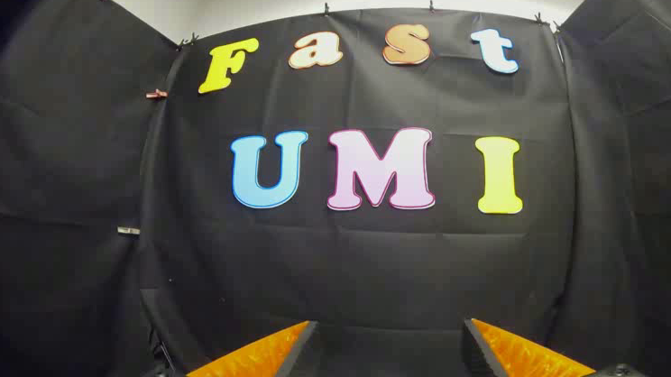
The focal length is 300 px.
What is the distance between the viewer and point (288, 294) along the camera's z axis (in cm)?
96.5

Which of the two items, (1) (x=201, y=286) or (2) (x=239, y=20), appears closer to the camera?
(1) (x=201, y=286)

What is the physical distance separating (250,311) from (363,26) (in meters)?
1.443

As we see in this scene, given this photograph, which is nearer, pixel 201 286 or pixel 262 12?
pixel 201 286

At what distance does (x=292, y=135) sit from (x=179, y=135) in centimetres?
60.2

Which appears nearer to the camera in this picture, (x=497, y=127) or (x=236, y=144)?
(x=497, y=127)

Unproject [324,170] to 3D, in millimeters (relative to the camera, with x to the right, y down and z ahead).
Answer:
(-41, -70, 1022)

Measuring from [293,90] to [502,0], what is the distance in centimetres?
122.9

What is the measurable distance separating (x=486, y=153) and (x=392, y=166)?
33.0 cm

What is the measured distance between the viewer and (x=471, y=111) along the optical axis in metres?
0.962

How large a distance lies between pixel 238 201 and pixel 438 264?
0.756 m

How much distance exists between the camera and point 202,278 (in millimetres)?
1054

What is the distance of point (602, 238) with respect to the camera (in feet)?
2.162

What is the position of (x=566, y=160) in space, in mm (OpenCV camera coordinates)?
(821, -135, 825)

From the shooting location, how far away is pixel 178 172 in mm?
1179

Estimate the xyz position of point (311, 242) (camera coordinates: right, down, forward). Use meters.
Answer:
(-0.084, 0.204, 0.975)

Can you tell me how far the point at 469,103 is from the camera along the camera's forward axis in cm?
97.2

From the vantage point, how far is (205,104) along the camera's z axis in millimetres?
1244

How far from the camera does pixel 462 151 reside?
0.929 metres

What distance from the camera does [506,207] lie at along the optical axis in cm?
84.8

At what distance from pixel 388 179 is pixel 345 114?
1.079ft
